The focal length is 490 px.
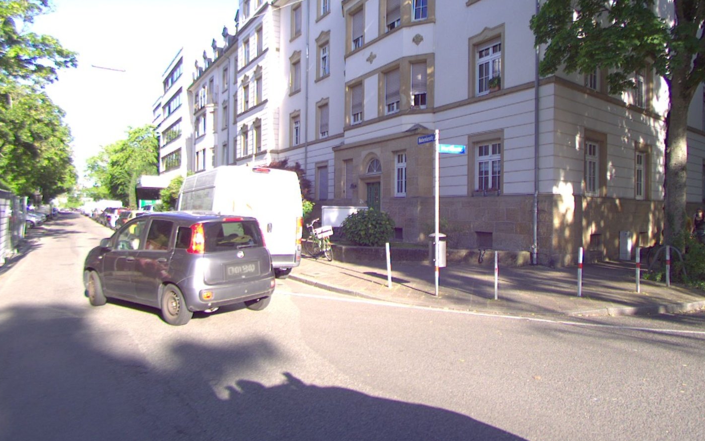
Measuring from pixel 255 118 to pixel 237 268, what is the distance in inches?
1062

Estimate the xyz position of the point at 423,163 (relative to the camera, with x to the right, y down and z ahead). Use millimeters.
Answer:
(2539, -1992, 17611)

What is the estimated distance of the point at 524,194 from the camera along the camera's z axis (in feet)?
46.8

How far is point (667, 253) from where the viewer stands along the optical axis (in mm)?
11716

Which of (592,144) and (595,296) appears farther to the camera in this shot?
(592,144)

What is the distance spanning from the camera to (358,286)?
9.93 meters

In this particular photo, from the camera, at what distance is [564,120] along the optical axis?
13676mm

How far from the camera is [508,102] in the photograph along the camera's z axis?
14773 millimetres

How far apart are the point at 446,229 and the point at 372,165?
6.08 m

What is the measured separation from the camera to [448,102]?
17065mm

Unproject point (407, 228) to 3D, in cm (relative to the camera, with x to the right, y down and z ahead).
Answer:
(200, 27, 1806)

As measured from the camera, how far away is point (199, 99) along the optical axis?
153ft

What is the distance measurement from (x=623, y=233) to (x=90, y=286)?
1529 centimetres

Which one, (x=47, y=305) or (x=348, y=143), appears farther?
(x=348, y=143)

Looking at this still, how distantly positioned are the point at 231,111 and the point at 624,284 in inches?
1381

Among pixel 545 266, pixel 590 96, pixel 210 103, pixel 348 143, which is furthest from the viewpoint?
pixel 210 103

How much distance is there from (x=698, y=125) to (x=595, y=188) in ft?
31.0

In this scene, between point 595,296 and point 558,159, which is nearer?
point 595,296

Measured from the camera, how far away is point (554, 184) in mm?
13422

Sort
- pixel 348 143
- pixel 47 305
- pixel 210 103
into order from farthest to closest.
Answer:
pixel 210 103 > pixel 348 143 > pixel 47 305

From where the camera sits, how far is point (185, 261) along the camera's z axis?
6618mm

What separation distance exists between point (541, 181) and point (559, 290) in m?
4.91

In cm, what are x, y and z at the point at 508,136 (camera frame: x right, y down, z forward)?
(474, -244, 1480)
